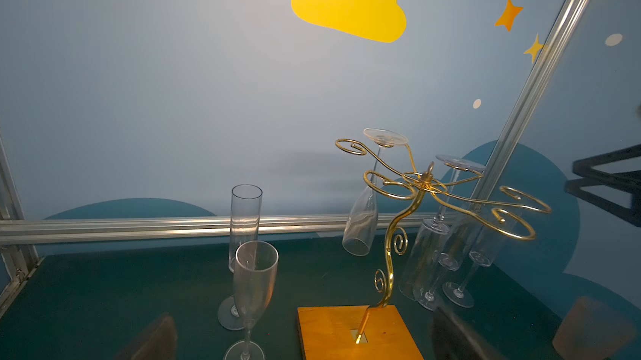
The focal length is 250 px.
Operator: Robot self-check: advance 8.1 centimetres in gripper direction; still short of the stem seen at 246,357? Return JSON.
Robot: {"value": true}
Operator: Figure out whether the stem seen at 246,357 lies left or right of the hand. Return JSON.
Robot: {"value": "left"}
